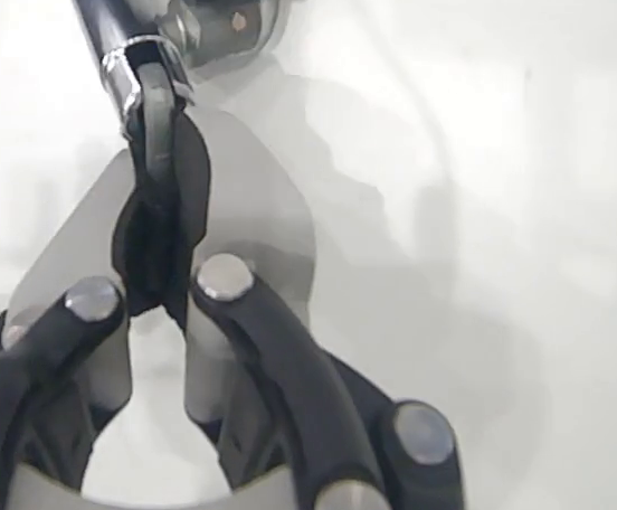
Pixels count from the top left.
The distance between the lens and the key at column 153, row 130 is 10.8cm.
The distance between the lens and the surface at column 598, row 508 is 16.7cm.
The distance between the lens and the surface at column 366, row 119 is 13.3cm.
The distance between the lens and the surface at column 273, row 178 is 10.6cm.
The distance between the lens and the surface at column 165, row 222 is 11.2cm.
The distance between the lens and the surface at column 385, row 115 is 13.3cm.
